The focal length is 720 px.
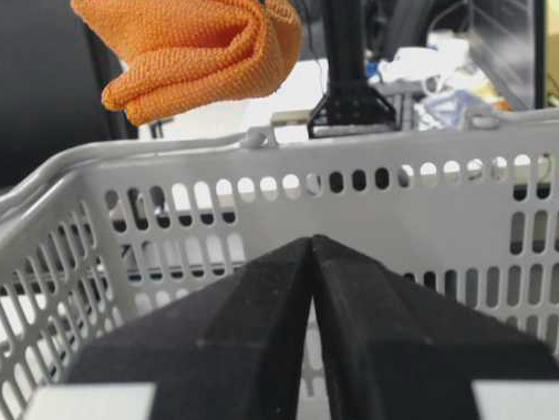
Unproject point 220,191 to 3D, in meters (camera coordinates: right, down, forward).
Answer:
(-0.032, -0.010, 0.392)

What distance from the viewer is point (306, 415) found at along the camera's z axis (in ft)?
1.443

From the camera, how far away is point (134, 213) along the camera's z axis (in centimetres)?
42.6

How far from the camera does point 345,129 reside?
0.772 m

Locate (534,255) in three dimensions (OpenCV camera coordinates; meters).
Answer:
(0.145, 0.026, 0.405)

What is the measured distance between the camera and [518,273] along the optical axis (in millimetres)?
398

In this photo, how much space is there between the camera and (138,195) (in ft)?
1.343

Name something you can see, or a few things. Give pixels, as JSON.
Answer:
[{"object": "cloth", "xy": [188, 44]}]

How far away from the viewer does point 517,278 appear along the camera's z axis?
40.0 centimetres

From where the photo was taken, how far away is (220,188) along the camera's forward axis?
39.2cm

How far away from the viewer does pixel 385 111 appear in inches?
30.84
